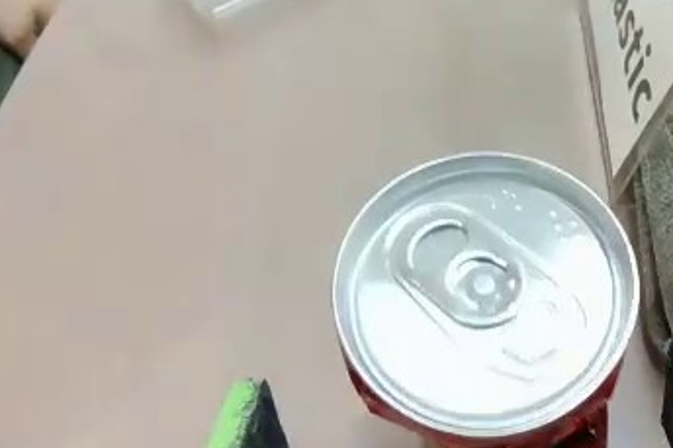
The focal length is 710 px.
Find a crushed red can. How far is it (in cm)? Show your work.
Location: (486, 290)
Edges: (334, 291), (621, 360)
Apparent size = sqrt((621 - 334)^2 + (360 - 291)^2) = 295 px
Real size: about 4.9 cm
Depth = focal length * real size / apparent size = 710 * 4.9 / 295 = 11.8 cm
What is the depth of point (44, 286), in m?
0.255
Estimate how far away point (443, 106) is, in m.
0.304
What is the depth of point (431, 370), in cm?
11.0
